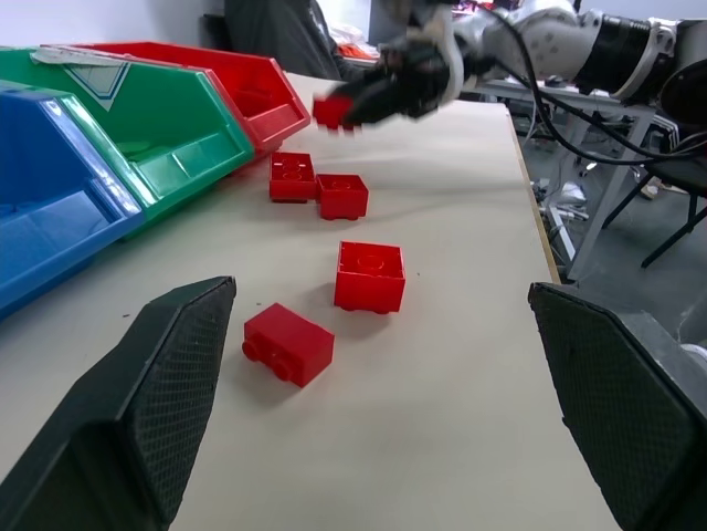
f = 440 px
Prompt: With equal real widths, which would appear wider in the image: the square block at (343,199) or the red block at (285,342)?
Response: the red block

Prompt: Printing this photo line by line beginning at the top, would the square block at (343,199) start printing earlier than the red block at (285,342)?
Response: yes

